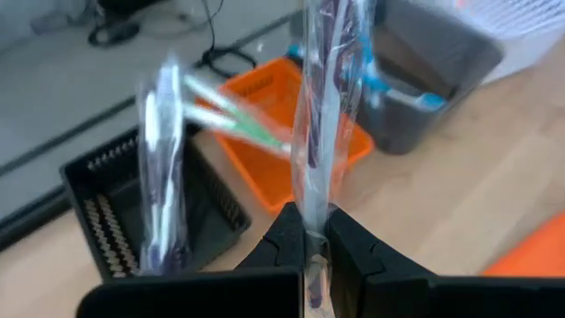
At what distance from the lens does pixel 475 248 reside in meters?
0.257

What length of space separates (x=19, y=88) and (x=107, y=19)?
699 mm

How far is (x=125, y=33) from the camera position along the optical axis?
1884 millimetres

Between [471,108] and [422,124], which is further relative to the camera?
[471,108]

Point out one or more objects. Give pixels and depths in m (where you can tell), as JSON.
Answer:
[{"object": "black bin", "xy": [102, 222], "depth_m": 0.256}, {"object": "clear-wrapped toothbrush", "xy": [323, 105]}]

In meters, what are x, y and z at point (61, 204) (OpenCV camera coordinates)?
(-0.220, 0.045, 0.288)

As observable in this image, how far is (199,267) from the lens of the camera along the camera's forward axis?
0.233 m

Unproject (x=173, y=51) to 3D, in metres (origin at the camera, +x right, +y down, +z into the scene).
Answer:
(-0.661, -0.652, 1.776)

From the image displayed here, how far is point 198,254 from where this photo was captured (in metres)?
0.263

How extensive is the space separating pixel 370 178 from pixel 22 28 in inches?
104.45

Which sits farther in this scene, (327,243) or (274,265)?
(327,243)

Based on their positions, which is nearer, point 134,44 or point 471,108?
point 471,108

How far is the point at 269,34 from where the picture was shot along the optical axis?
5.979 ft

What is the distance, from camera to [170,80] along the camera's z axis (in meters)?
0.272

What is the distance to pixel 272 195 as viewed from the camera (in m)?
0.289

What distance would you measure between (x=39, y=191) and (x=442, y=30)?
160.9 centimetres

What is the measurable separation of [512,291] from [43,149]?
1.826 meters

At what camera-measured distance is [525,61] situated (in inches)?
13.93
